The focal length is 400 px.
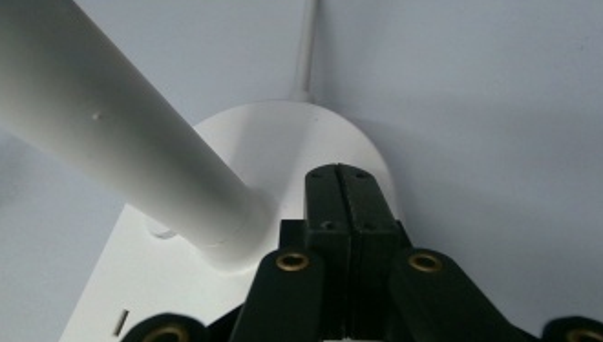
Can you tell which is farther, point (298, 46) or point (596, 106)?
point (298, 46)

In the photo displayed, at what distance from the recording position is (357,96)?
0.561ft

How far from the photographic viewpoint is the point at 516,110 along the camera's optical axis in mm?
146

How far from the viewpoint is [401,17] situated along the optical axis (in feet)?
0.600

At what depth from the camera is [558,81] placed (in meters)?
0.145

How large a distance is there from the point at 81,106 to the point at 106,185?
2.1cm

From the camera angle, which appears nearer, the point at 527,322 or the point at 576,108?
the point at 527,322

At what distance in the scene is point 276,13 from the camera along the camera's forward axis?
0.212m

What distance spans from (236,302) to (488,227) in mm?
84

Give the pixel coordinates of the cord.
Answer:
(306,22)

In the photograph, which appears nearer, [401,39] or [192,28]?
[401,39]

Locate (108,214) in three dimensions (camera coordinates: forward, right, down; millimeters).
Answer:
(183, -90, 20)

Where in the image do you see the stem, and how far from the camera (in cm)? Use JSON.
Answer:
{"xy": [63, 86], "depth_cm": 5.8}

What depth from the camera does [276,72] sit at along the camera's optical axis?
192mm

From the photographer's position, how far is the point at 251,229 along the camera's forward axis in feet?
0.367

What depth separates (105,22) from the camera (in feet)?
0.859

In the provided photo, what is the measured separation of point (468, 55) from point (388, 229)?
0.388 ft

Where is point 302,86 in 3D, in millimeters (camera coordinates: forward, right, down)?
(179, 0, -38)

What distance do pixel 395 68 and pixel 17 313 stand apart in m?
0.199
